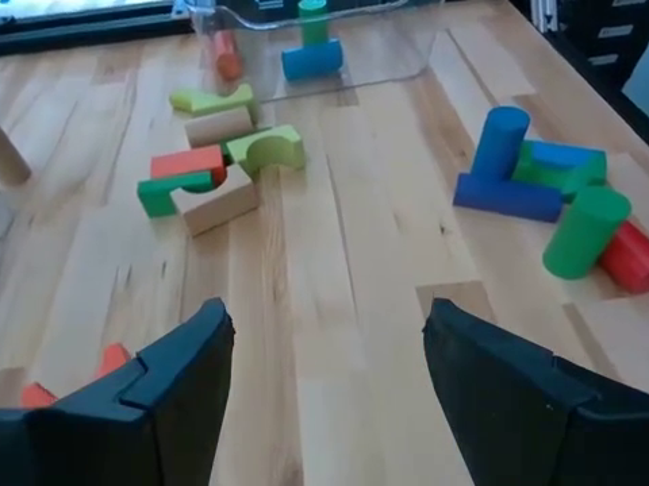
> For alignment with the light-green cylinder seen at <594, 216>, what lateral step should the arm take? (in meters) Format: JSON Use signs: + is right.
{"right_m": 0.169}
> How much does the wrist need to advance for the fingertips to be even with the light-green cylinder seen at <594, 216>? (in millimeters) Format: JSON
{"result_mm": 149}
